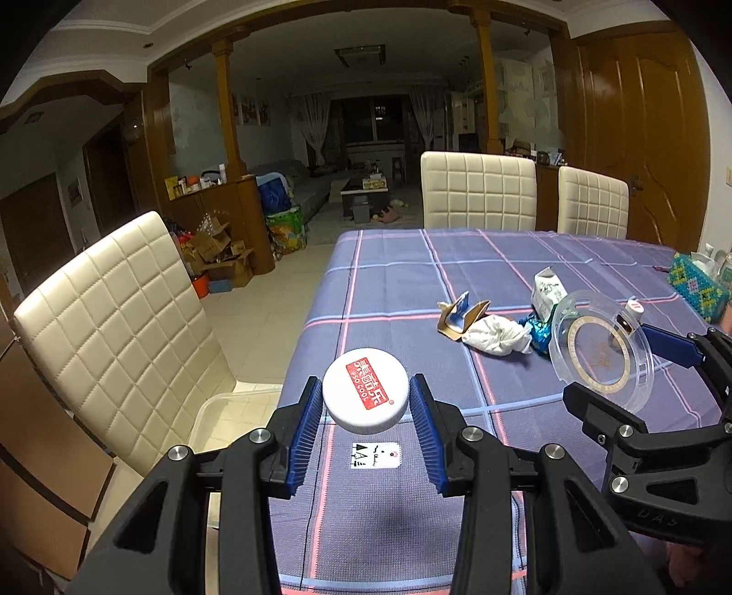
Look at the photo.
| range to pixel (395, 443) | 0.8 ft. |
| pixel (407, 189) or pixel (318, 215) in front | Pixel (318, 215). |
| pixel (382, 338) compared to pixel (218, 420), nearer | Pixel (382, 338). |
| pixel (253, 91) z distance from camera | 10.6 ft. |
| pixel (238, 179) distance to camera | 6.4 ft. |
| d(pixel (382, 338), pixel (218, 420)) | 1.3 ft. |
